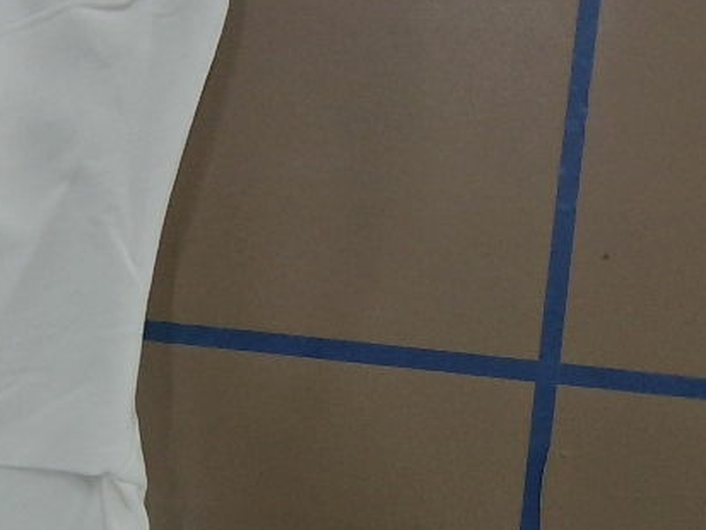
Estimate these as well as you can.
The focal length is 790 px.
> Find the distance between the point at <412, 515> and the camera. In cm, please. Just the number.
36
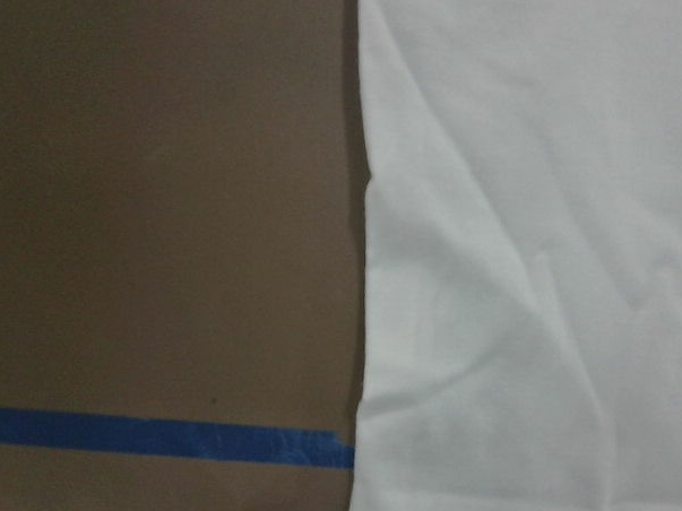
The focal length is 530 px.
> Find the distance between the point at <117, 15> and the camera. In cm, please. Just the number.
14
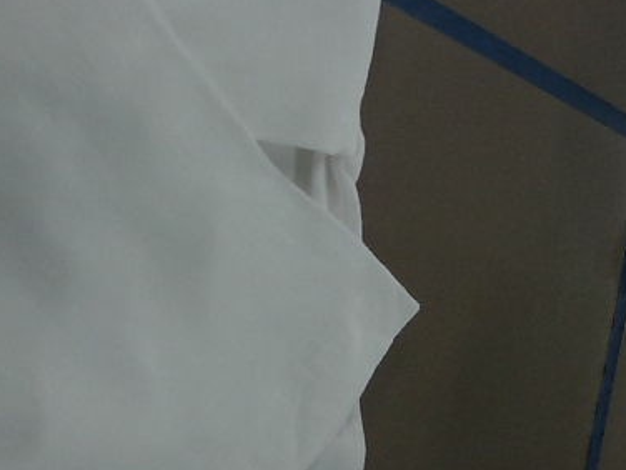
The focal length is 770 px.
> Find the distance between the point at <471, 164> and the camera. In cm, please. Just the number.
29
